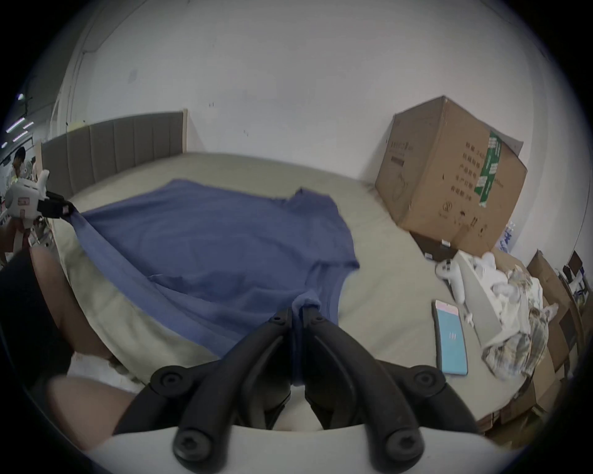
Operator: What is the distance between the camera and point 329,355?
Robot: Looks like 2.4 inches.
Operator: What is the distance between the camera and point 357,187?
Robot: Looks like 34.7 inches.
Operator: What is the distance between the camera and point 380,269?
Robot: Looks like 13.3 inches.
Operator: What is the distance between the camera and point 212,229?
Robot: Looks like 12.5 inches.
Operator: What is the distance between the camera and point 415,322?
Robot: Looks like 9.2 inches.
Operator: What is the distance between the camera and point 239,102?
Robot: Looks like 37.3 inches.
